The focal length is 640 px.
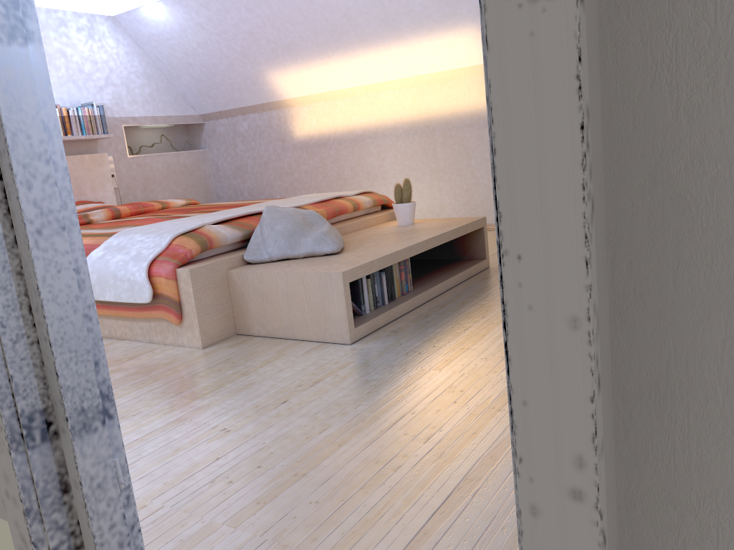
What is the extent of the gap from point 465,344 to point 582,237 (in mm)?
2006

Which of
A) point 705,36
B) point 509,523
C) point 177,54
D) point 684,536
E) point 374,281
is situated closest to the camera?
point 705,36

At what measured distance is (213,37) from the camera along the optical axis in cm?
561

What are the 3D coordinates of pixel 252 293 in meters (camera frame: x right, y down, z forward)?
(-0.51, 0.08, 2.83)

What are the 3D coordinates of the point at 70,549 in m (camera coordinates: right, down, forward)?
(-0.54, 0.50, 1.15)

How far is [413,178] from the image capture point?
18.1 ft

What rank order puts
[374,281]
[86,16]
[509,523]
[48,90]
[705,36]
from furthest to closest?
[86,16] > [374,281] > [509,523] > [48,90] > [705,36]

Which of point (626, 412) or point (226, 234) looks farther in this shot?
point (226, 234)

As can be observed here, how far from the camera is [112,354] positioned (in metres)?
2.85

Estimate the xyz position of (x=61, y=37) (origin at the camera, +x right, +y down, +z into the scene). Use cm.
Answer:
(-259, -201, 538)

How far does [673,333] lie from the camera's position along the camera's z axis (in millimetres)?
618

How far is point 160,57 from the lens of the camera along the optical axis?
19.9 ft

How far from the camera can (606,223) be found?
0.63 meters

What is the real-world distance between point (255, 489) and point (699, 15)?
136cm

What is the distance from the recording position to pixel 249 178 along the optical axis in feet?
21.5

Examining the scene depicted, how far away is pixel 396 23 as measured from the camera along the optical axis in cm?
485

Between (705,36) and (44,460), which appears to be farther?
(44,460)

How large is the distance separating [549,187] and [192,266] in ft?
8.13

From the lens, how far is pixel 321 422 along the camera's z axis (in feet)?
6.18

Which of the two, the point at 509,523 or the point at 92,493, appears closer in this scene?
the point at 92,493

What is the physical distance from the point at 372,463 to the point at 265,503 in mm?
284

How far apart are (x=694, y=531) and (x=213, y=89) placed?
6.21 meters

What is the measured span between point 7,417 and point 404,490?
2.74ft
